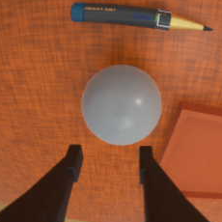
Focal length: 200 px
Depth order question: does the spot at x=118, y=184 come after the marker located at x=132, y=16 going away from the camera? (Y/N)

Y

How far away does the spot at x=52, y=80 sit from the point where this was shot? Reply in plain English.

About 204 millimetres from the camera.

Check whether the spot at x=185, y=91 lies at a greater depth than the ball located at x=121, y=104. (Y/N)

Y

